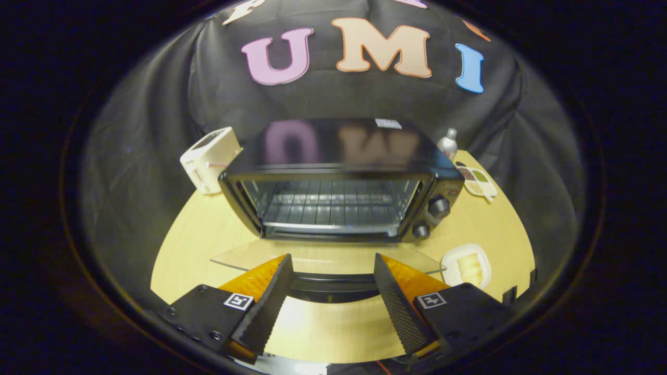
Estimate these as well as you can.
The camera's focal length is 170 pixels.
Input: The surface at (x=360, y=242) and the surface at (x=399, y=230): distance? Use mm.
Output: 83 millimetres
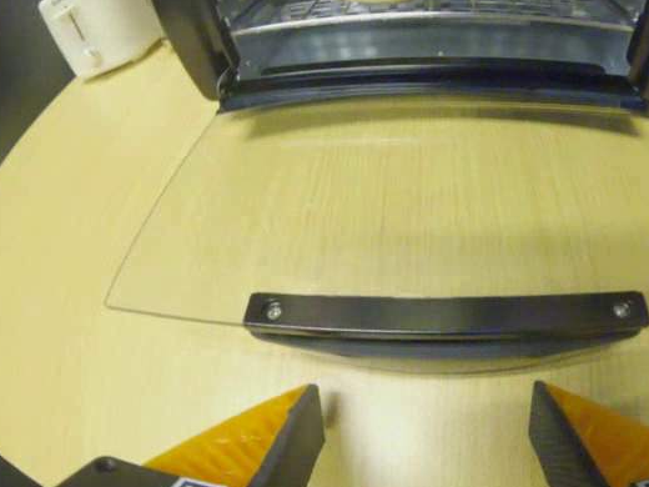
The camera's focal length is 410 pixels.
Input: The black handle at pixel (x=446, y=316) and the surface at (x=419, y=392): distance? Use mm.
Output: 40 millimetres
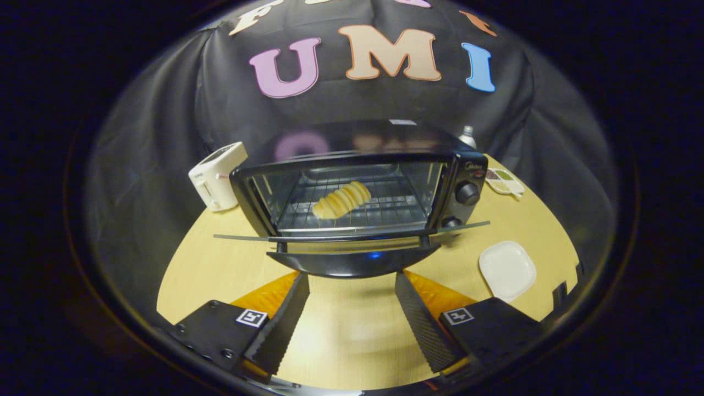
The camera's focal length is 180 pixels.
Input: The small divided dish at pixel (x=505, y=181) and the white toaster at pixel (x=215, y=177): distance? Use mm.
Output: 838 millimetres
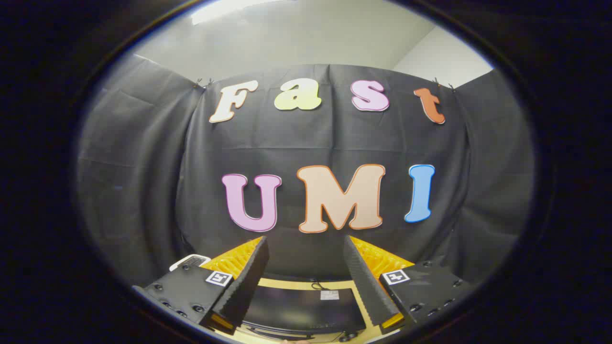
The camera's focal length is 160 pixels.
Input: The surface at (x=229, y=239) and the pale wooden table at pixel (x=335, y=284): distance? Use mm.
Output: 560 millimetres
